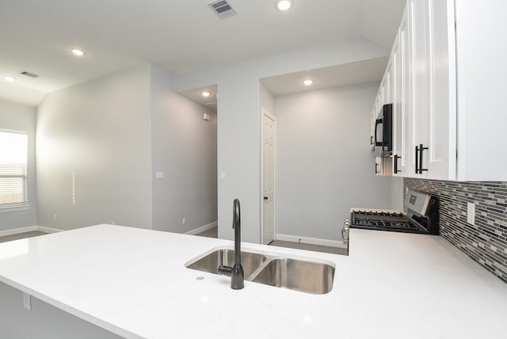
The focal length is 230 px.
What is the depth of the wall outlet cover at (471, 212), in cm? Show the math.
Endpoints: (471, 202), (470, 224)
Physical size ≈ 11.4 cm
Apparent size = √((471 − 470)² + (224 − 202)²) = 22 px
Distance = focal length × physical size ÷ apparent size = 230 × 11.4 ÷ 22 = 119.2 cm
